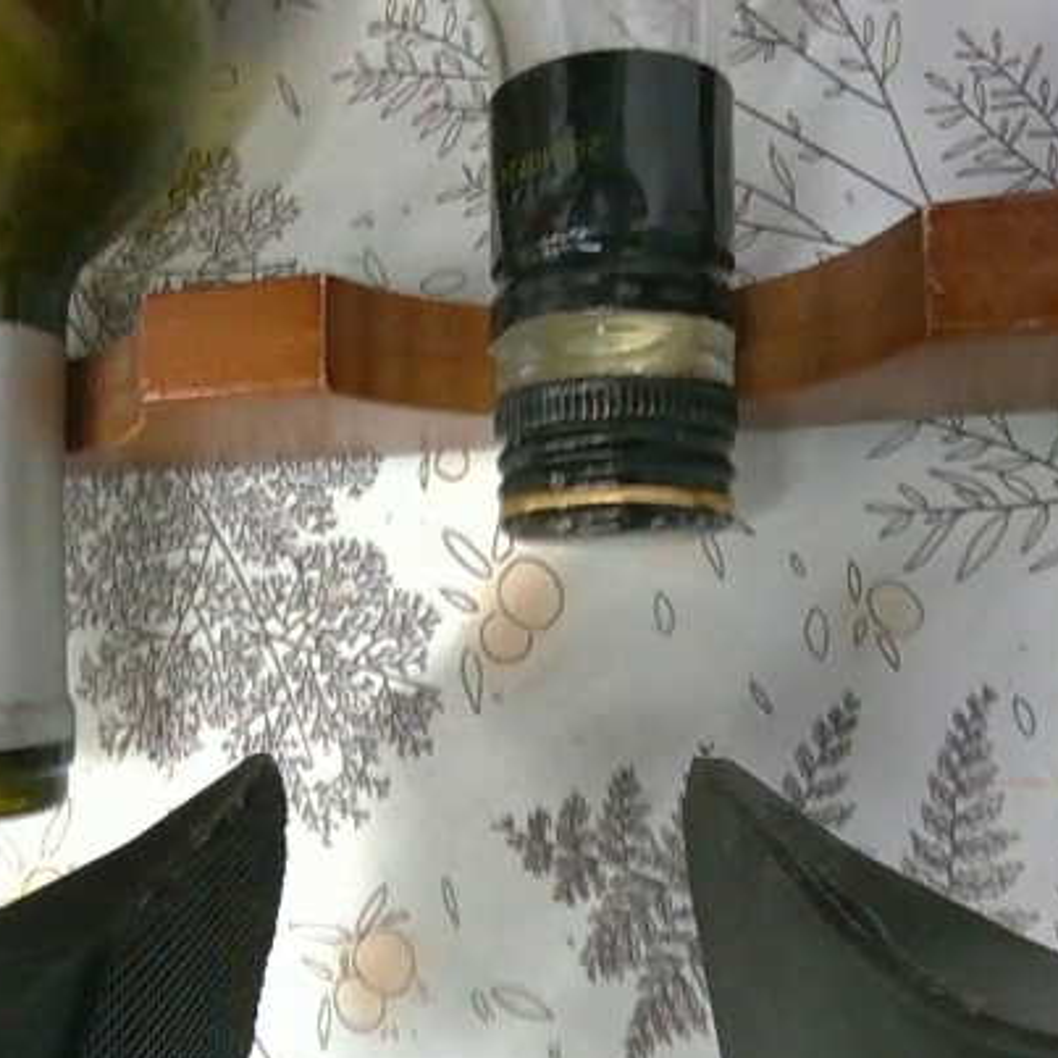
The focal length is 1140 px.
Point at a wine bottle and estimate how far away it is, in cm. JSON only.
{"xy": [610, 103], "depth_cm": 12.5}
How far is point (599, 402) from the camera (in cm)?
12.4
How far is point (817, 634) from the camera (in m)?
0.161
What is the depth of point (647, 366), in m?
0.123
